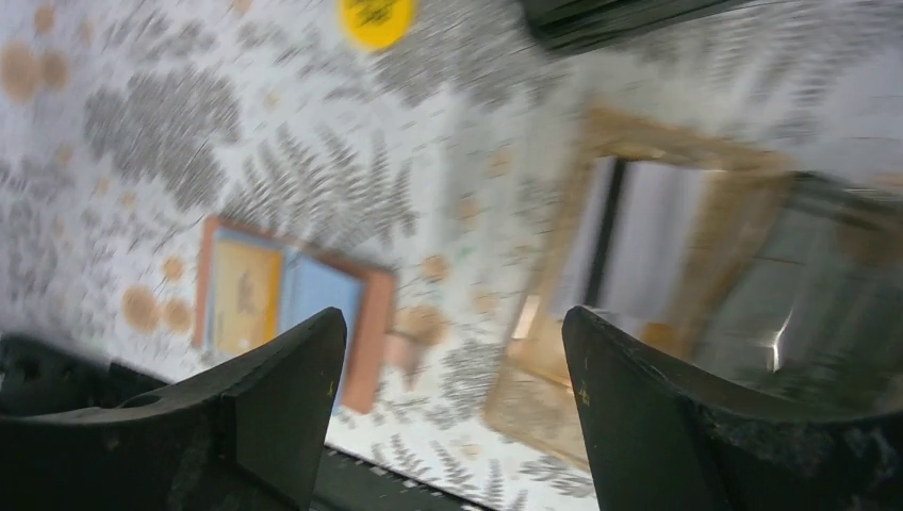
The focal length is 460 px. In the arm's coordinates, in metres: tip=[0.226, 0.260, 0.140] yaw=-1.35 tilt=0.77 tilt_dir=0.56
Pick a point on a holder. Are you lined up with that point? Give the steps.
Holder: pixel (375, 319)
Going straight down, the gripper lands at: (525, 257)
Gap right in the image ≈ -0.103 m
Gap up in the image ≈ -0.048 m
Image right, in the arm's axes = (cos(yaw), sin(yaw)) = (cos(-1.35), sin(-1.35)) = (0.219, -0.976)
Image up, in the arm's axes = (-sin(yaw), cos(yaw)) = (0.976, 0.219)
Move = gap right × image right + gap up × image up = -0.103 × (0.219, -0.976) + (-0.048) × (0.976, 0.219) = (-0.069, 0.090) m
New position = tip + move = (0.226, 0.260) + (-0.069, 0.090) = (0.157, 0.350) m
Distance to move = √((-0.069)² + 0.090²) = 0.113 m
Lined up (within 0.02 m)? 0.113 ≥ 0.02, so no
